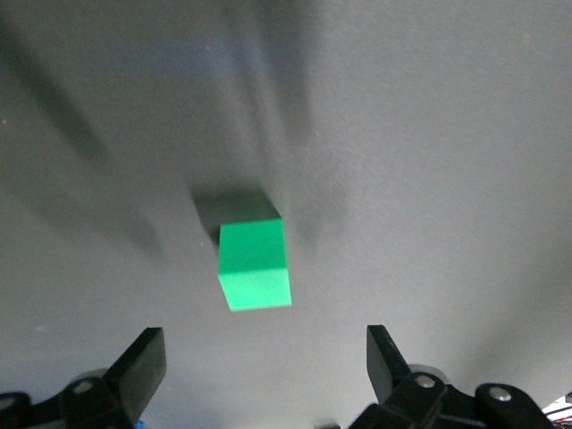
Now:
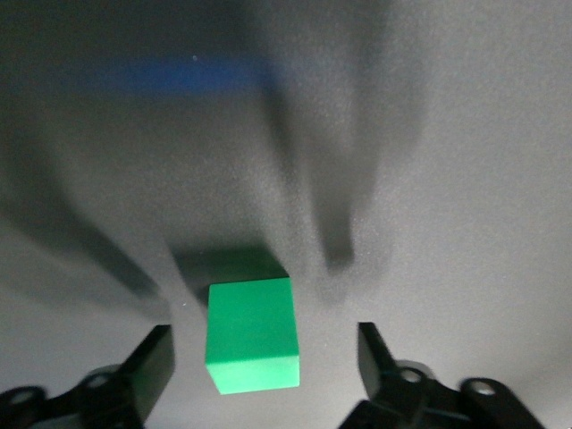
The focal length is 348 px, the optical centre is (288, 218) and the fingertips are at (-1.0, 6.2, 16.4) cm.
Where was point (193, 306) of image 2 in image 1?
[208, 245]
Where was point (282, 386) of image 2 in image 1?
[278, 303]
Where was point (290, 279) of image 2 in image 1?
[281, 219]
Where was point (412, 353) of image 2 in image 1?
[393, 299]
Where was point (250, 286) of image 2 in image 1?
[252, 226]
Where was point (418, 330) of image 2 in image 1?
[394, 274]
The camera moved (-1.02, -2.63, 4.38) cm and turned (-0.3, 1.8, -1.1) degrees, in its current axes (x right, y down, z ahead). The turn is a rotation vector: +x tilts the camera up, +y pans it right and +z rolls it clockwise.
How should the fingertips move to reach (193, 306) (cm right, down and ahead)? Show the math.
Match in image 1: (208, 245)
Lens distortion: small
With the camera's turn undone = (208, 245) rotated by (0.3, -1.8, 1.1) degrees = (196, 242)
Parallax in y = 242 - 306 = -64 px
Pixels from centre = 242 - 218 = 24 px
Depth = (focal length * move down - pixels from centre * move ahead) / parallax = (348 * (-2.63) - 24 * 4.38) / (-64) = (-915.24 - 105.12) / (-64) = -1020.36 / (-64) = 15.9 cm
Right of the camera = (x - centre x) * depth / focal length = (193 - 288) * 15.9 / 348 = -4.3 cm
Down from the camera = (y - centre y) * depth / focal length = (306 - 218) * 15.9 / 348 = 4.0 cm
Offset = (right, down, depth) - fingertips = (-4.3, 4.0, 15.9) - (-1.0, 6.2, 16.4) = (-3.3, -2.2, -0.5) cm
Between the fingers? no
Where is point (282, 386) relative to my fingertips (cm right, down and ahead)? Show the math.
Match in image 1: (278, 303)
Lens distortion: small
With the camera's turn undone = (278, 303) rotated by (0.3, -1.8, 1.1) degrees = (265, 301)
Parallax in y = 301 - 386 = -85 px
Pixels from centre = 301 - 218 = 83 px
Depth = (focal length * move down - pixels from centre * move ahead) / parallax = (348 * (-2.63) - 83 * 4.38) / (-85) = (-915.24 - 363.54) / (-85) = -1278.78 / (-85) = 15.0 cm
Right of the camera = (x - centre x) * depth / focal length = (282 - 288) * 15.0 / 348 = -0.3 cm
Down from the camera = (y - centre y) * depth / focal length = (386 - 218) * 15.0 / 348 = 7.2 cm
Offset = (right, down, depth) - fingertips = (-0.3, 7.2, 15.0) - (-1.0, 6.2, 16.4) = (0.7, 1.0, -1.4) cm
Between the fingers? maybe
